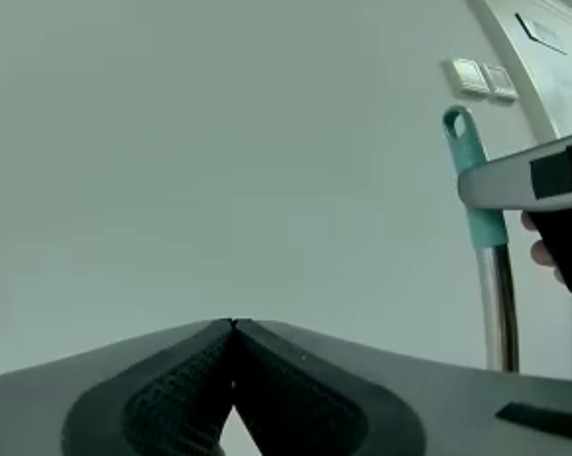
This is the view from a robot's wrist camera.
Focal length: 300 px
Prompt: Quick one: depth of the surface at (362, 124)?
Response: 18.3in, roughly.

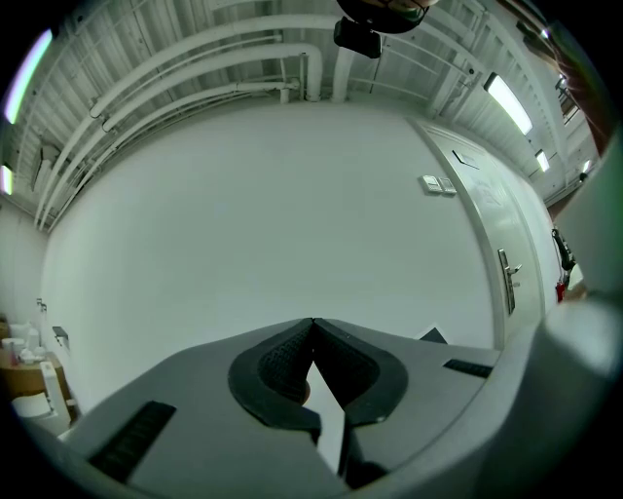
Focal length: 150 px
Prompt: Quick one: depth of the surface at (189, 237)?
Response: 15.5in, roughly.

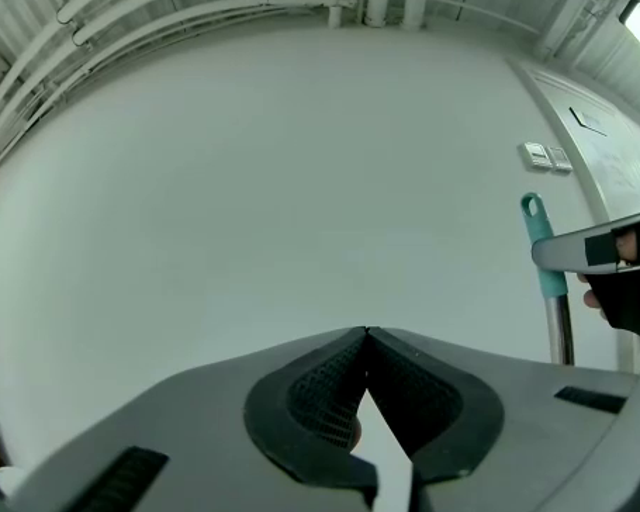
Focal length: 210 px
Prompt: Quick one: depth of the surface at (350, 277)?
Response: 14.5in, roughly.

